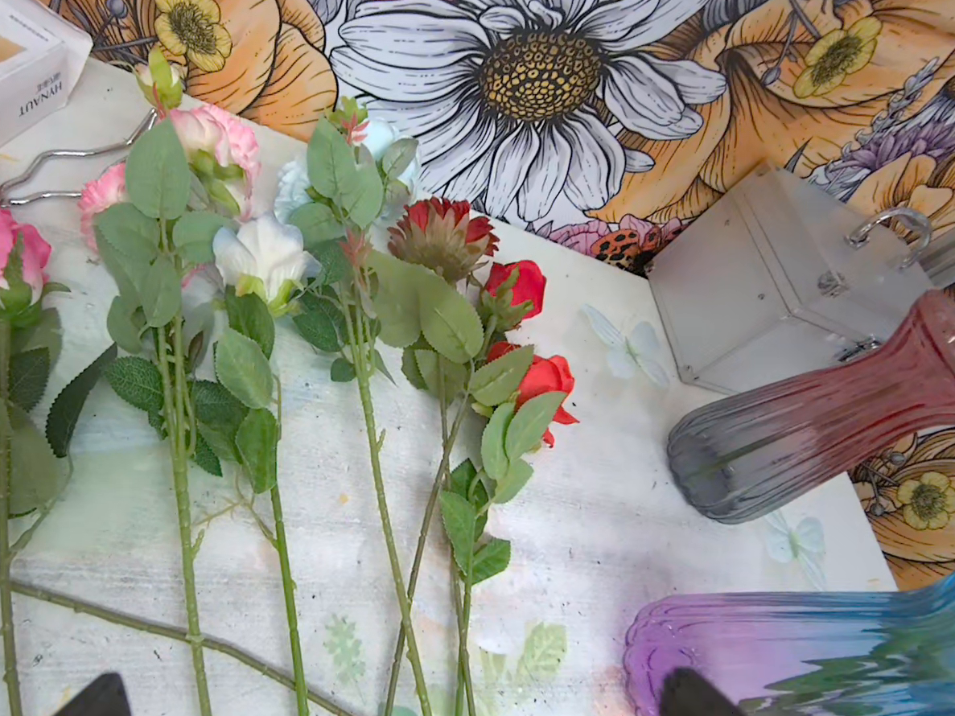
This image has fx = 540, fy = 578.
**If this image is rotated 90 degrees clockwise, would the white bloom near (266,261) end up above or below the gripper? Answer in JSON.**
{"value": "above"}

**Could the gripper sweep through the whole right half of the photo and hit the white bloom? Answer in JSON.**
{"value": "no"}

